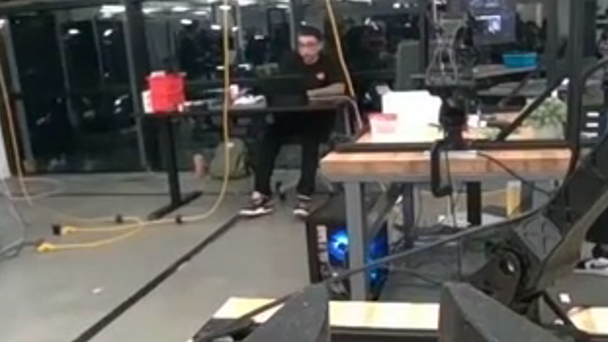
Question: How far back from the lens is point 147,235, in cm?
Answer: It's roughly 433.7 cm from the lens.

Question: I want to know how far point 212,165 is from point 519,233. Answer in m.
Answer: About 4.775 m, straight-line.

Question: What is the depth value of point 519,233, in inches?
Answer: It's roughly 24.5 in from the lens.

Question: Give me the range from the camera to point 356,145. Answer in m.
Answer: Close to 2.074 m.

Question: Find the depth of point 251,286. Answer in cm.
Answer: 322.0 cm, roughly.

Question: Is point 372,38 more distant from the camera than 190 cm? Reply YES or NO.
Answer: YES

